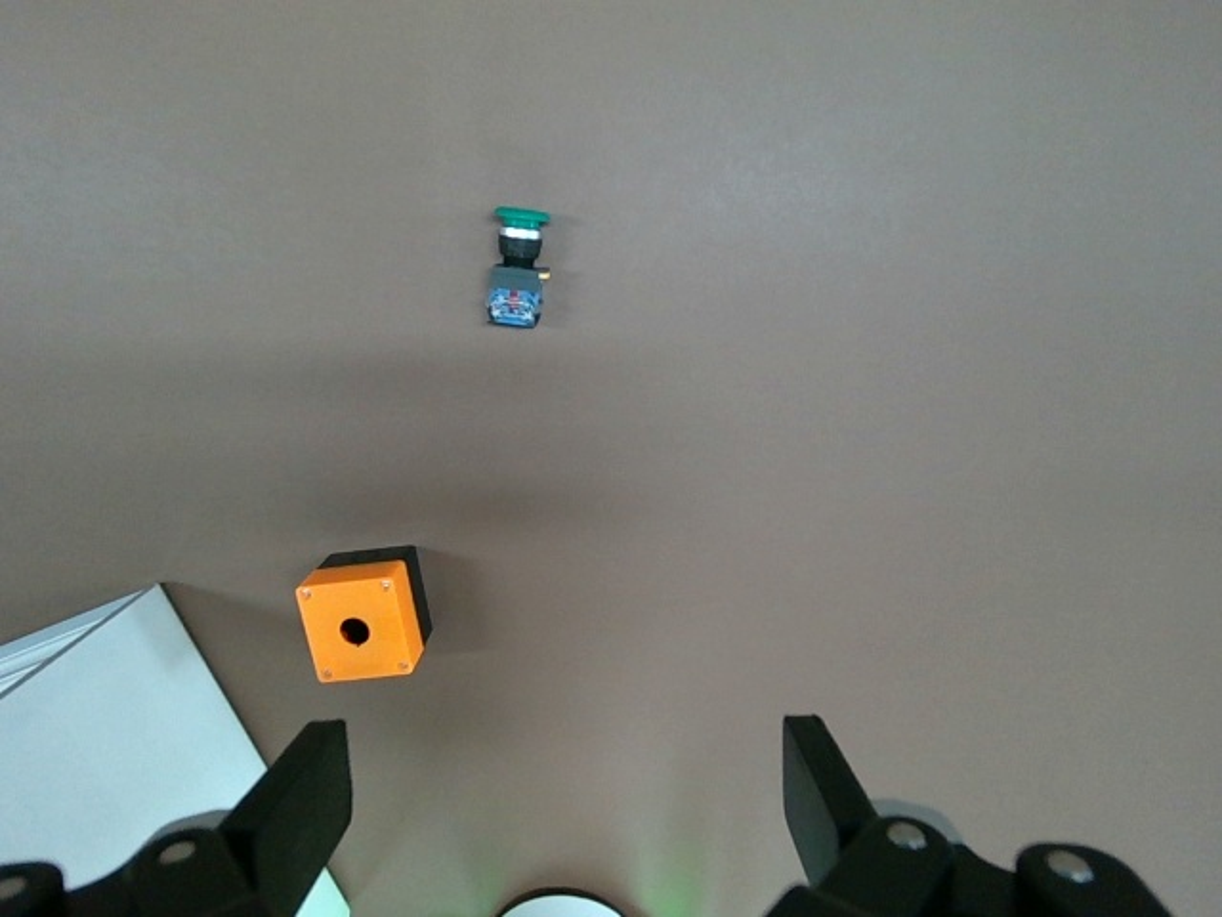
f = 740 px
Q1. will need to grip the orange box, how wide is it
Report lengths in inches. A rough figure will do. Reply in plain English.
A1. roughly 4 inches

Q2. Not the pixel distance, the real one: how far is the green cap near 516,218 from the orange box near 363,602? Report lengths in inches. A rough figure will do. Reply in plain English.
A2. Around 11 inches.

